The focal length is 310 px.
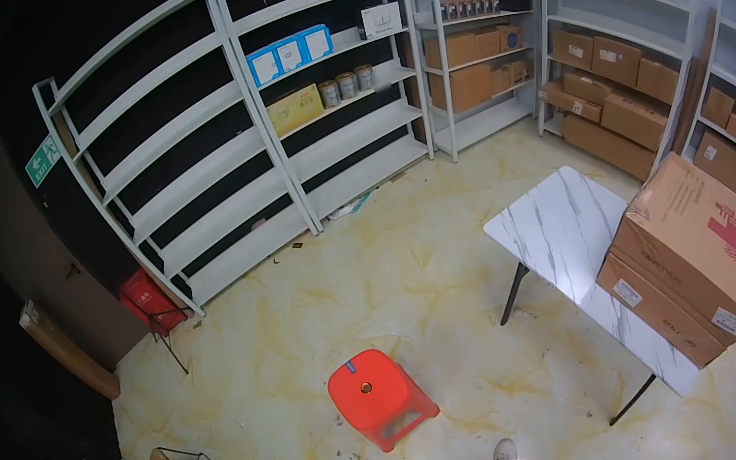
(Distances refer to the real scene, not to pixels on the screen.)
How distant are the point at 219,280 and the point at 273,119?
51.94 inches

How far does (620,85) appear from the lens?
167.9 cm

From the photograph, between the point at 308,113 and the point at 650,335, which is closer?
the point at 650,335

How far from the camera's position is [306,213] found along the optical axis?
232.3 centimetres

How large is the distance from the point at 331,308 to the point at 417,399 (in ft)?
2.692

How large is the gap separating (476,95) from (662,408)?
2.651 meters

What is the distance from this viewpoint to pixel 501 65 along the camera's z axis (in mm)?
2490

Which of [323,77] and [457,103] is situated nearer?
[323,77]

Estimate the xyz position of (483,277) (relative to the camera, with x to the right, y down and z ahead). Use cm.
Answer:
(71.9, 29.8, 184.6)

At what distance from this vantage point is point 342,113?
2165mm

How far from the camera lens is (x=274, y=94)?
5.627 feet

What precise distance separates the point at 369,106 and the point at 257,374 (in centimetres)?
205.5

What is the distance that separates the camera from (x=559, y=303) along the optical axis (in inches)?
60.47

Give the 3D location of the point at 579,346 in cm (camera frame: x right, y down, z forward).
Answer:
(112.7, 64.4, 133.4)

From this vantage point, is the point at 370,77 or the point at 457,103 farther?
the point at 457,103

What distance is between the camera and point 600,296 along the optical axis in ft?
2.653

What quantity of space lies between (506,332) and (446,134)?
1.763 metres

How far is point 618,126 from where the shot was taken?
181.3cm

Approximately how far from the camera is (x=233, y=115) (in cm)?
195.4

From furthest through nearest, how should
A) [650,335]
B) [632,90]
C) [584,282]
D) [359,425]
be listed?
[632,90]
[359,425]
[584,282]
[650,335]

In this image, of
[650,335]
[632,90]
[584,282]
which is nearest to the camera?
[650,335]

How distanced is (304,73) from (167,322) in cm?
209.9

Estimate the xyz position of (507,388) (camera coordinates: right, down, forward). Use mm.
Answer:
(683, 818, 1335)
